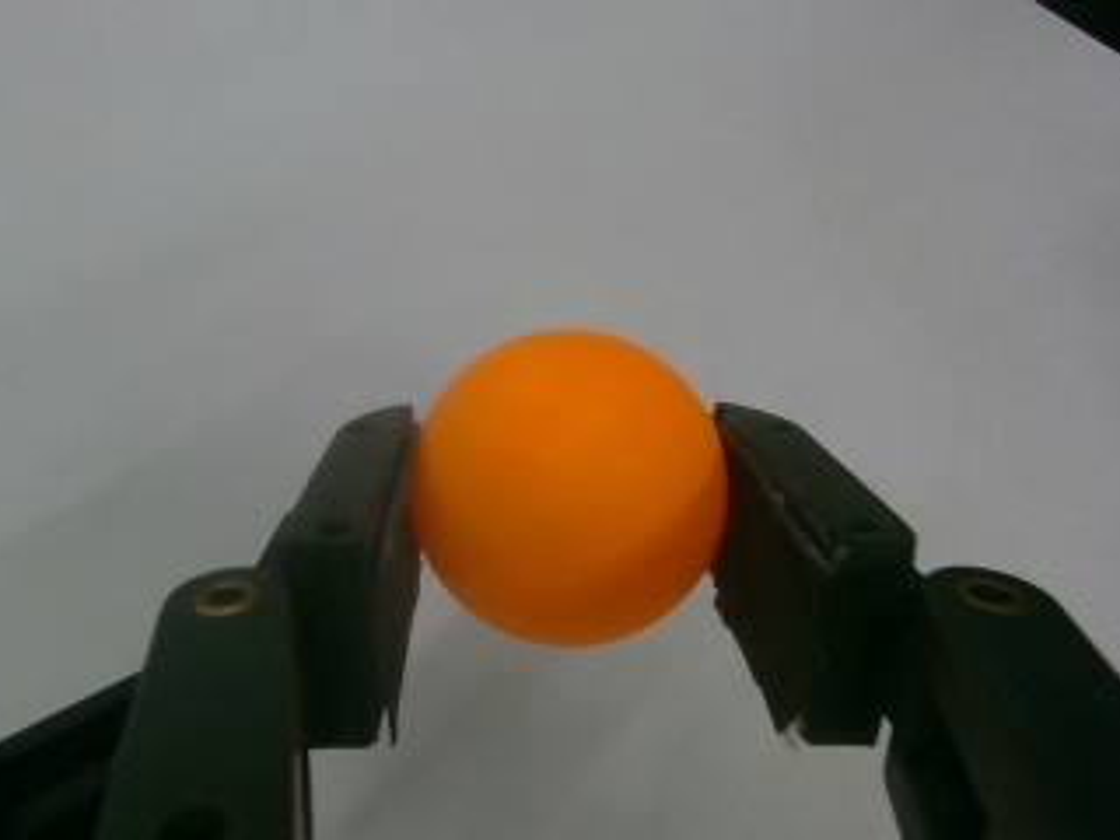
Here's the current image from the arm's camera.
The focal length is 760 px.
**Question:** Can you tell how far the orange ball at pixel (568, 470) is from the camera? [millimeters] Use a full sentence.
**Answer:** The orange ball at pixel (568, 470) has a depth from the camera of 70 mm.

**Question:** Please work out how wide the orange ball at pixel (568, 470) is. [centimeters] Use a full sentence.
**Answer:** The orange ball at pixel (568, 470) measures 3.3 cm across.

